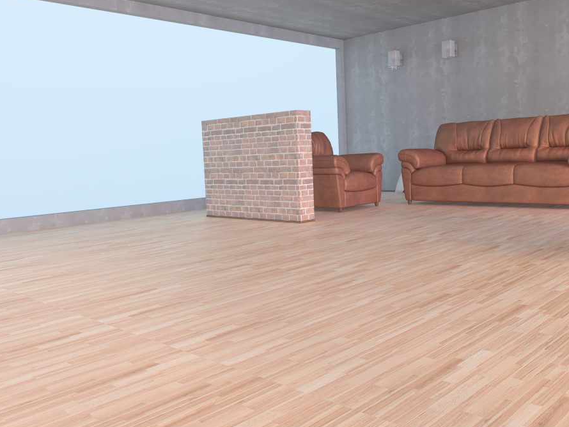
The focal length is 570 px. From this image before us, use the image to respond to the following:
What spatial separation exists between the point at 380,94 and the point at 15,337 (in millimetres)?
7543

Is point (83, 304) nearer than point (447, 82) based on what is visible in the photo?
Yes

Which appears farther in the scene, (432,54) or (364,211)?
(432,54)

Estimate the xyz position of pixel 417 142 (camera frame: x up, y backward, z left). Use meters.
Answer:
(1.07, -8.50, -2.00)

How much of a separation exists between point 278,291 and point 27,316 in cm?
112

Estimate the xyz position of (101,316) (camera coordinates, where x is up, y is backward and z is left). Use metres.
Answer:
(-0.44, -2.41, 0.78)

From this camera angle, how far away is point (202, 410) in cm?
147

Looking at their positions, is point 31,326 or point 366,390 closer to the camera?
point 366,390

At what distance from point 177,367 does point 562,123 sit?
5707mm

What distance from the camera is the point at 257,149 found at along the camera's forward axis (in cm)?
565

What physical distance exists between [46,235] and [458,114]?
18.5 ft

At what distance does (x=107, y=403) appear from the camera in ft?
5.05

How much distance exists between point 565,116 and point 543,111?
3.53ft

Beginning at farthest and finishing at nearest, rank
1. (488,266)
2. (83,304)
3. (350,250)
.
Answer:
(350,250) → (488,266) → (83,304)

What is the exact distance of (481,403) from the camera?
144 centimetres

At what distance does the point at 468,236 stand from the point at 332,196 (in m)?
2.23

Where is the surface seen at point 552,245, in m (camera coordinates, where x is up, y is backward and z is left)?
(-0.20, -3.63, -1.72)

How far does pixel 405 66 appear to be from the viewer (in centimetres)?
851

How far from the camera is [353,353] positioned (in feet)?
6.03

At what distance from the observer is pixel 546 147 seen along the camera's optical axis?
622 cm

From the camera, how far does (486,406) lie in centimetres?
143

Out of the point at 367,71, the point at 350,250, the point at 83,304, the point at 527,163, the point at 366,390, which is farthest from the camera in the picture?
the point at 367,71

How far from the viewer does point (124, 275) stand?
10.7 ft
